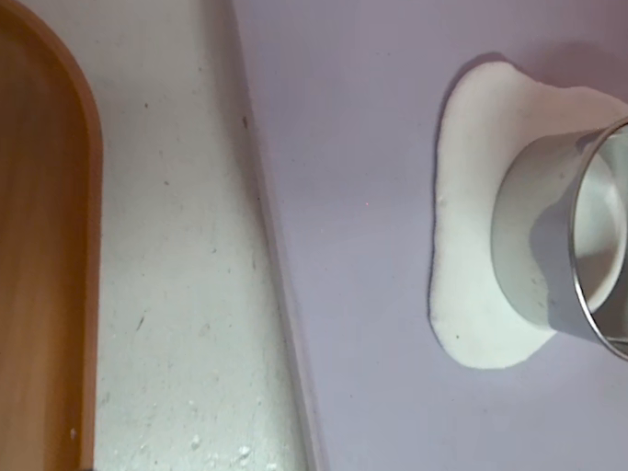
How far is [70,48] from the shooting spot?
0.503 feet

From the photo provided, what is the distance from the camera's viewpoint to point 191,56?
16.5 centimetres

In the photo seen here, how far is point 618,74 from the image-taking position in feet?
0.771

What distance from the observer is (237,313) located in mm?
178

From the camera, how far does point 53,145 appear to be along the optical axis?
0.151m

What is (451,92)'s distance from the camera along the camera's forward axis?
0.202 meters

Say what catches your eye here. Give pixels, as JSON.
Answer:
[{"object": "steel ring cutter", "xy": [556, 229]}]

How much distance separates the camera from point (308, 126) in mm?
181

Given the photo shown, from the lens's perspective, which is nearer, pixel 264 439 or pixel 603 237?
pixel 264 439

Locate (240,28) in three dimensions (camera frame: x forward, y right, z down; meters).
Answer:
(0.168, -0.020, -0.054)

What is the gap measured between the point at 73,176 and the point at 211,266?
0.139 ft

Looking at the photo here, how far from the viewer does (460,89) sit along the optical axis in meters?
0.203

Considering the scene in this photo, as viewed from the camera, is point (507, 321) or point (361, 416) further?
point (507, 321)

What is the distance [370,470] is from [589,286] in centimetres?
10.1

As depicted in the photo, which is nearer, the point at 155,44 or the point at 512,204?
the point at 155,44

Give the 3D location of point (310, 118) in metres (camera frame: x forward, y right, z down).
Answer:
(0.181, -0.001, -0.033)

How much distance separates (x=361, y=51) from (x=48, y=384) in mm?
121
